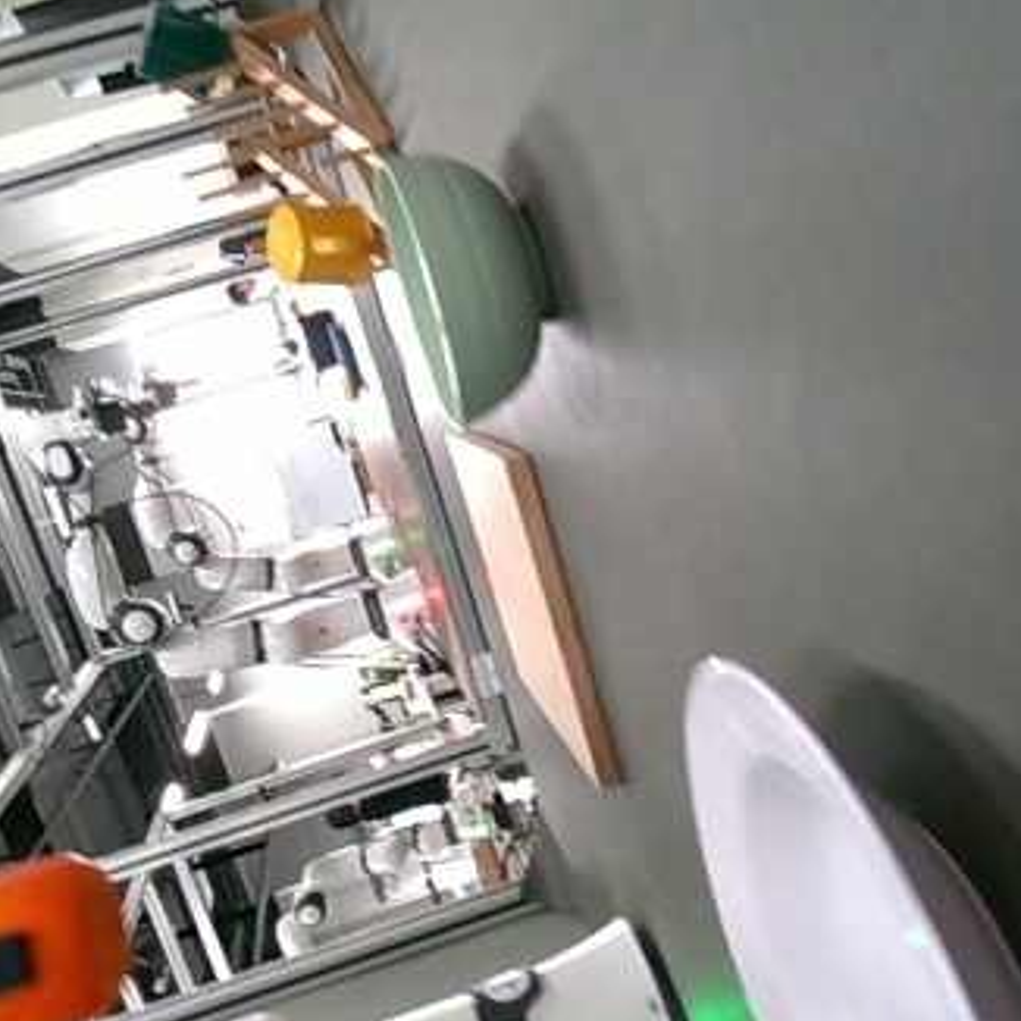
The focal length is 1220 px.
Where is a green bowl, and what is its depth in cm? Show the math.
Pixel: (465, 255)
Edges: (432, 159), (511, 390)
Size in pixels = sqrt((511 - 432)^2 + (390 - 159)^2) = 244 px
Real size: about 10.9 cm
Depth = focal length * real size / size in pixels = 1220 * 10.9 / 244 = 54.5 cm
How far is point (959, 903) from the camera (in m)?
0.292
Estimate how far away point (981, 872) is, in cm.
30.0
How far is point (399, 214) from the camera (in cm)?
56.9
